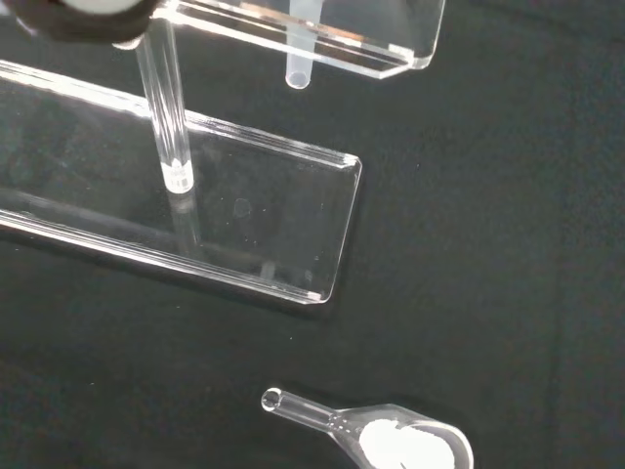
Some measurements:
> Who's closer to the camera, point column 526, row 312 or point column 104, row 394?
Point column 104, row 394.
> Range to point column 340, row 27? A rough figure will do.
About 167 millimeters.
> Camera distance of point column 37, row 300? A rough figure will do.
About 309 millimeters.
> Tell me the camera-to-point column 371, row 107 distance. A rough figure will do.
About 386 millimeters.
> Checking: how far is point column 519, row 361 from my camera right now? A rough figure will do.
About 330 millimeters.
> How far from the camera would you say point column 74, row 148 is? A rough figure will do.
About 346 millimeters.
